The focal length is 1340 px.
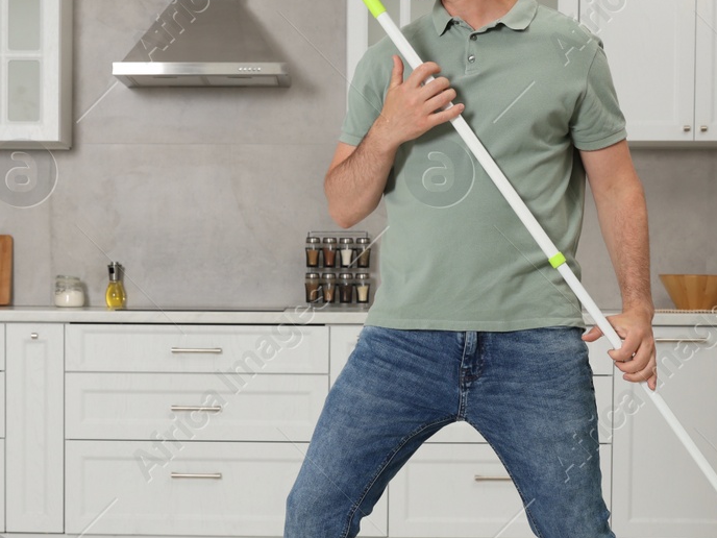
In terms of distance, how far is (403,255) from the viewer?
6.89 feet

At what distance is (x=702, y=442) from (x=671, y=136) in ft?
3.14

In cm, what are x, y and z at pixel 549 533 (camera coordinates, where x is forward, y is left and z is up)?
(208, -29, -41)

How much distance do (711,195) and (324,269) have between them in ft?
4.30

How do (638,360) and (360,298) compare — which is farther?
(360,298)

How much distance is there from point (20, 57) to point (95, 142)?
0.42 meters

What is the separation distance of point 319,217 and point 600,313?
254cm

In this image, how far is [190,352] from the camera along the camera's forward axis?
3961mm

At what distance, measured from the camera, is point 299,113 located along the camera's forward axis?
179 inches

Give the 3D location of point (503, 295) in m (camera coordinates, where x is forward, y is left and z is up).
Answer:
(2.05, -0.22, -0.04)

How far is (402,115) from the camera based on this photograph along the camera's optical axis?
1997mm

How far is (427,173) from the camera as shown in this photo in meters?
2.10

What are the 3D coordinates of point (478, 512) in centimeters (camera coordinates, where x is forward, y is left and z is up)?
(397, -36, -72)

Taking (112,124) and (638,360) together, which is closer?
(638,360)

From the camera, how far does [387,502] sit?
3939 millimetres

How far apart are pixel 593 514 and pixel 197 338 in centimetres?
209

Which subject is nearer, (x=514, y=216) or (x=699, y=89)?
(x=514, y=216)

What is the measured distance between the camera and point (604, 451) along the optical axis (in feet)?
13.1

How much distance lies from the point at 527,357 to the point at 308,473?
1.24ft

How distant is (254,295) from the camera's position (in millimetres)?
4531

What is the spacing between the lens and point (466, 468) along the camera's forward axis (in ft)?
13.0
